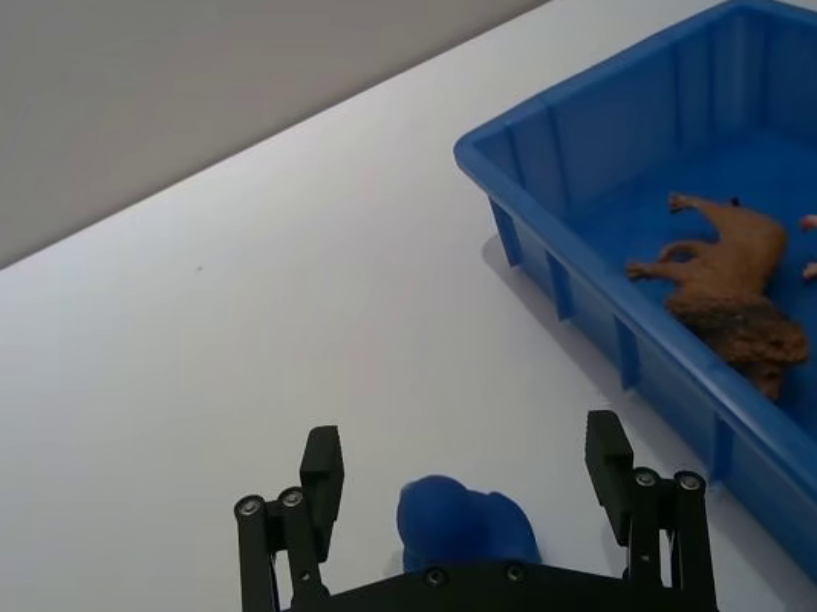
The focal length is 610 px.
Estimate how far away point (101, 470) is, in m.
0.282
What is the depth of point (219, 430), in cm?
28.0
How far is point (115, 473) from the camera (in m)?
0.278
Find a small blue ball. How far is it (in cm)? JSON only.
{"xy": [467, 525], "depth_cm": 17.4}
